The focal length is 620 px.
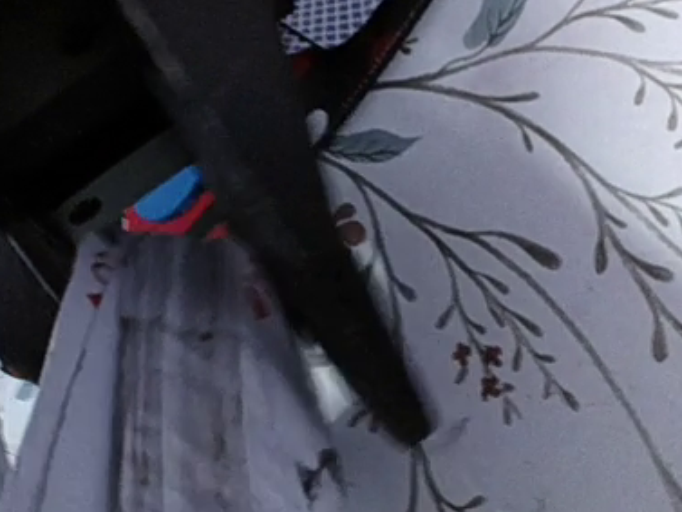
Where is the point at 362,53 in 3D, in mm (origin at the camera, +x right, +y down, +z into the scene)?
(5, -49, 143)

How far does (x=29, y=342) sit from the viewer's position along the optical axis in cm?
8.4

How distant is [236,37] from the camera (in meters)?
0.079

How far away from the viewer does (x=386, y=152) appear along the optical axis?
13.4 cm

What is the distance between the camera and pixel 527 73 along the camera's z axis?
114 millimetres

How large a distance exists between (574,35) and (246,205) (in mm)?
73

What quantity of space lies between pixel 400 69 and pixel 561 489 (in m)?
0.095

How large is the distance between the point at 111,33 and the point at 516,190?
7.4 cm

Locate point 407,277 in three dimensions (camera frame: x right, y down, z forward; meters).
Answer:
(0.013, 0.004, 0.122)

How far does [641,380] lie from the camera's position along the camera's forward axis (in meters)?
0.087

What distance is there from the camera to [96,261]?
0.077 m

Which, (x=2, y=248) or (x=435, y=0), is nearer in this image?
(x=2, y=248)

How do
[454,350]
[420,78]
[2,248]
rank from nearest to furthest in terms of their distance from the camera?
[2,248] → [454,350] → [420,78]

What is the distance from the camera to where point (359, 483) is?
116 mm

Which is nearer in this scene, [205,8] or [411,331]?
[205,8]

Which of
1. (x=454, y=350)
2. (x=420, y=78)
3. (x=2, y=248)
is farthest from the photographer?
(x=420, y=78)

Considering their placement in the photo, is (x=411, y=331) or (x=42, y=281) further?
(x=411, y=331)

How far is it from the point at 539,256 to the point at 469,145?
28mm

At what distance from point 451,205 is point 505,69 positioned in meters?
0.030

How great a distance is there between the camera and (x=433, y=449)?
0.108 metres

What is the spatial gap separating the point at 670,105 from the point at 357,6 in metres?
0.079

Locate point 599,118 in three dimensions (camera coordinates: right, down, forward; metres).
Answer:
(0.046, -0.025, 0.102)

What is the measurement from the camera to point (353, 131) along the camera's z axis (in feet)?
0.465
